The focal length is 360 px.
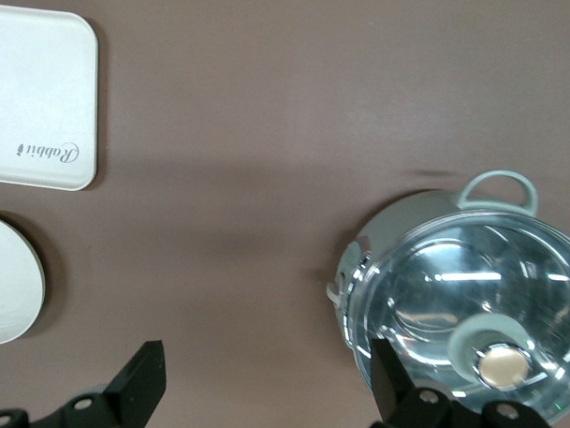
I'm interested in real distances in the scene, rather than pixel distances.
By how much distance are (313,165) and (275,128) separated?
6.5cm

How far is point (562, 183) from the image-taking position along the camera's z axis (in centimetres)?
43.3

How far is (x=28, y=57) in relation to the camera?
18.39 inches

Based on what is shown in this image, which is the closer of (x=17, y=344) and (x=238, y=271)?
(x=238, y=271)

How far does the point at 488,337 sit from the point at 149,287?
0.421 metres

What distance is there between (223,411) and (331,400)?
0.536 ft

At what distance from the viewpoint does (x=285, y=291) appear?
49.4cm

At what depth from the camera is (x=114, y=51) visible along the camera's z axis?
45.7 centimetres

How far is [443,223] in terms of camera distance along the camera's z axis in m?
0.327

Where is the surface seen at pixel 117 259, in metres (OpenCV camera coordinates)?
(-0.235, 0.064, 0.510)

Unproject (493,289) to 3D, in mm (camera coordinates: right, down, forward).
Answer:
(239, 87, 408)

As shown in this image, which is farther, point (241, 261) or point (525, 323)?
point (241, 261)

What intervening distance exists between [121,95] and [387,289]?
404 mm

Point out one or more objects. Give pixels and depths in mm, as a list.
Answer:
- tray [36, 92]: 474 mm
- lidded steel pot [476, 299]: 409 mm

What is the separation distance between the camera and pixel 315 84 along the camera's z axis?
1.445 feet

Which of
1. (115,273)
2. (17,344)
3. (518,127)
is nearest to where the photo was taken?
(518,127)

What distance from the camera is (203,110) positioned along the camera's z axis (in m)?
0.460

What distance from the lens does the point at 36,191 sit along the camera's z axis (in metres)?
0.504
